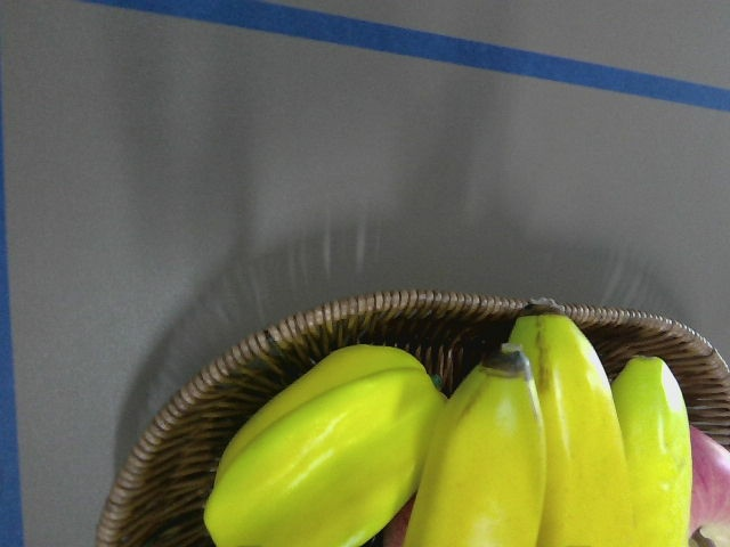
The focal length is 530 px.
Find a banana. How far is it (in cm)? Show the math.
Location: (480, 495)
Opposite edges: (431, 441), (544, 460)
Size in pixels = √((544 − 431)² + (460 − 441)²) = 115 px
Real size ≈ 3.5 cm
Depth = focal length × real size ÷ size in pixels = 530 × 3.5 ÷ 115 = 16.1 cm
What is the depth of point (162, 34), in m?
0.19
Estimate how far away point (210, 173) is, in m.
0.20
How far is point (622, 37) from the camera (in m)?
0.24
